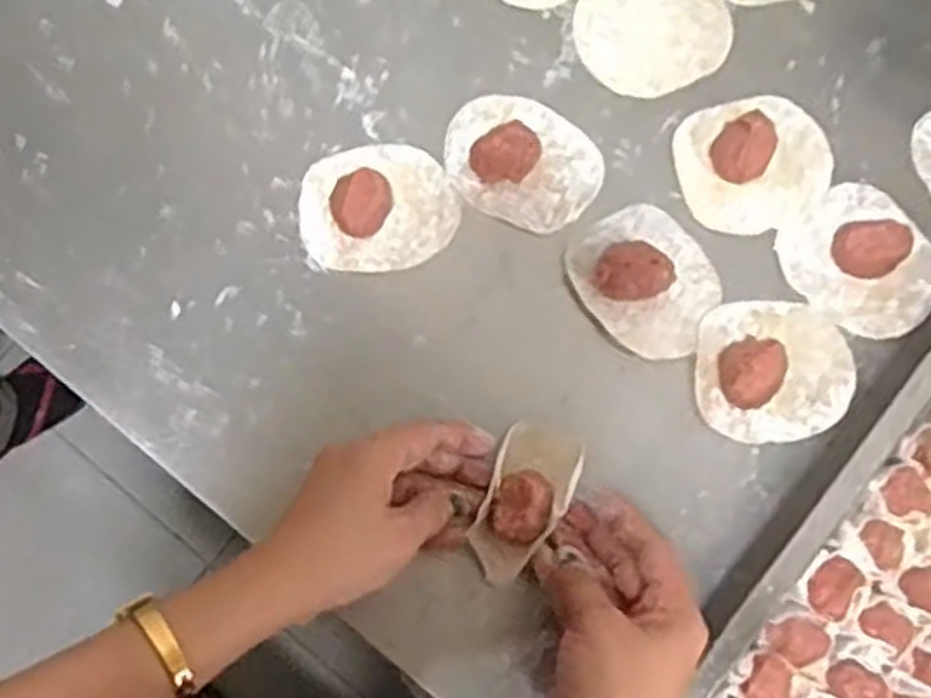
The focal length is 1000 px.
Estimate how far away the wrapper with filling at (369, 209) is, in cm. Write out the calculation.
Opposite edges: (297, 211), (462, 211)
Real span ≈ 8.9 cm
Span in pixels = 462 − 297 = 165 px
Depth = focal length × real span ÷ span in pixels = 1000 × 8.9 ÷ 165 = 53.9 cm
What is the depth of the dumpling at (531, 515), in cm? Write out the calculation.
Opposite edges: (550, 432), (494, 586)
Real span ≈ 8.2 cm
Span in pixels = √((550 − 494)² + (586 − 432)²) = 164 px
Depth = focal length × real span ÷ span in pixels = 1000 × 8.2 ÷ 164 = 50.0 cm
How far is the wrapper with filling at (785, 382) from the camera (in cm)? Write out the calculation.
Opposite edges: (693, 374), (857, 374)
Real span ≈ 8.6 cm
Span in pixels = 857 − 693 = 164 px
Depth = focal length × real span ÷ span in pixels = 1000 × 8.6 ÷ 164 = 52.4 cm
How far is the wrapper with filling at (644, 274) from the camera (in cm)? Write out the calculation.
Opposite edges: (583, 231), (692, 355)
Real span ≈ 8.8 cm
Span in pixels = √((692 − 583)² + (355 − 231)²) = 165 px
Depth = focal length × real span ÷ span in pixels = 1000 × 8.8 ÷ 165 = 53.3 cm
